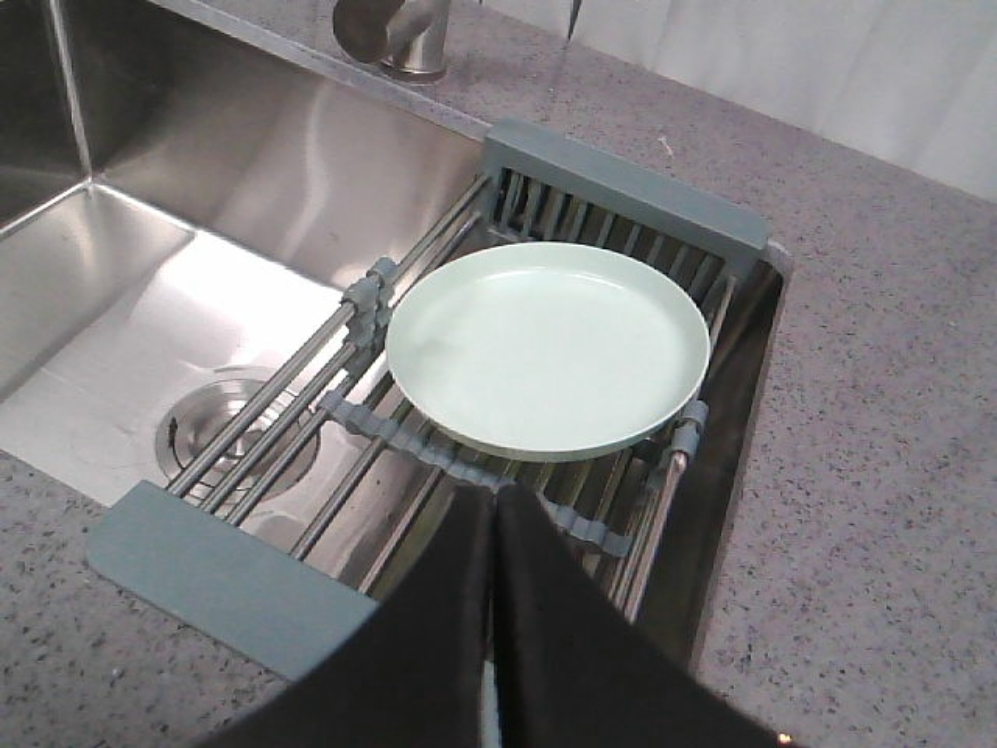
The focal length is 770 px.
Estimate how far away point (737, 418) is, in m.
0.397
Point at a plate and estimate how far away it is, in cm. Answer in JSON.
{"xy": [546, 351], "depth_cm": 45.6}
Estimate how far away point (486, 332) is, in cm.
46.6
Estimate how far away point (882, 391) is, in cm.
40.7
